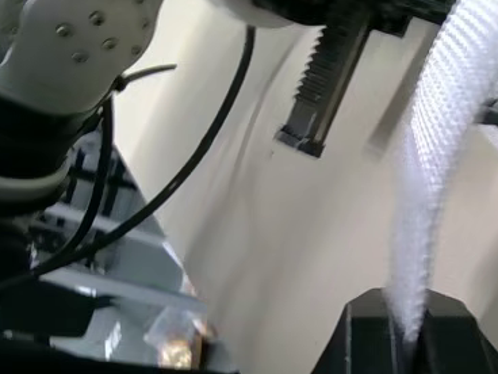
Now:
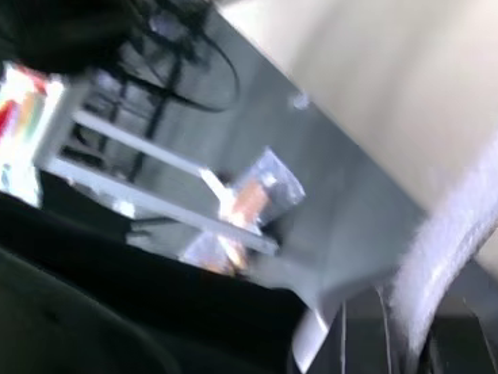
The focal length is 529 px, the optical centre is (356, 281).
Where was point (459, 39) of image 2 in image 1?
[312, 302]
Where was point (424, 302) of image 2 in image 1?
moved
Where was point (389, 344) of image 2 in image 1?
on the gripper
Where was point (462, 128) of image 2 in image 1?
out of view
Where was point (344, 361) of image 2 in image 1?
on the gripper
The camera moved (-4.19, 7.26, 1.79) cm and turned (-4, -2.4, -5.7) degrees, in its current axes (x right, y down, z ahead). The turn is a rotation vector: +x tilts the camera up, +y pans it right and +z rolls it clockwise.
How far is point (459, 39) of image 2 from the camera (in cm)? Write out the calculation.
In image 1: (312, 302)
Lens distortion: small
Corrected for the turn = (312, 302) rotated by (4, 2.4, 5.7) degrees = (334, 262)
Parallax in y = 262 - 39 = 223 px
Pixels from centre = 262 - 281 = -19 px
Depth = (focal length · move down - pixels from centre · move ahead) / parallax = (529 · 7.26 - (-19) · 1.79) / 223 = (3840.54 - (-34.01)) / 223 = 3874.55 / 223 = 17.4 cm
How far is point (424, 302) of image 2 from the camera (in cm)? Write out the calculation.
In image 1: it moved, so can't triangulate
Estimated depth ≈ 7.5 cm
